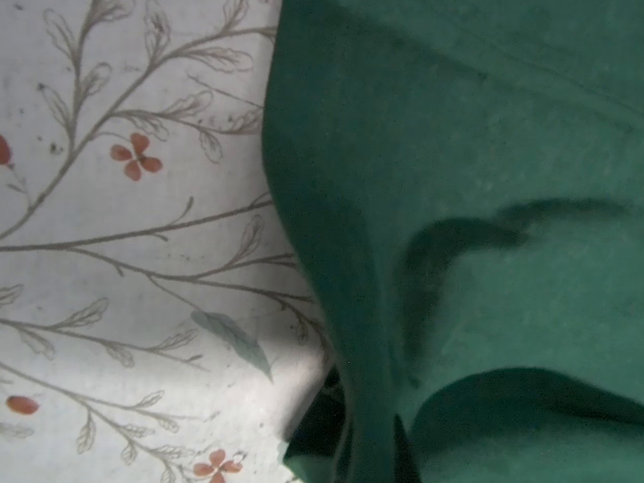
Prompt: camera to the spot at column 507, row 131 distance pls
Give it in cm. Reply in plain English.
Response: The estimated depth of the spot at column 507, row 131 from the camera is 9.8 cm.

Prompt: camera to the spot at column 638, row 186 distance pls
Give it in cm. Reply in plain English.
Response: The estimated depth of the spot at column 638, row 186 from the camera is 10.1 cm.

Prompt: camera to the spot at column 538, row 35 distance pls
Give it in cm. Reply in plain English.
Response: The estimated depth of the spot at column 538, row 35 from the camera is 9.1 cm.

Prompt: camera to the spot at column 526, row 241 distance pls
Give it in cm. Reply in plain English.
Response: The estimated depth of the spot at column 526, row 241 from the camera is 10.2 cm.

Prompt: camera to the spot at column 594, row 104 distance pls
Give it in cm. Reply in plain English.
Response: The estimated depth of the spot at column 594, row 104 from the camera is 9.5 cm.

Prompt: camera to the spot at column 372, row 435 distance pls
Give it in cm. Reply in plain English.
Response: The estimated depth of the spot at column 372, row 435 from the camera is 8.1 cm.

